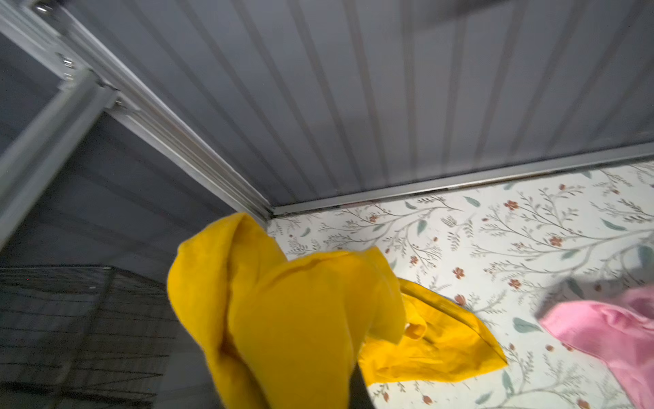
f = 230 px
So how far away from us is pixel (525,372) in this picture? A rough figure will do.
About 12 in

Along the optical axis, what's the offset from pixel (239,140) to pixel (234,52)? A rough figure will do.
About -5 in

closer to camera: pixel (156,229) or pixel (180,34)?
Pixel (180,34)

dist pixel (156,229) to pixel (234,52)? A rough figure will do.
About 11 in

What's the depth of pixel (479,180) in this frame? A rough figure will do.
About 17 in

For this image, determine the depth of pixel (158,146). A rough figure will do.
About 14 in

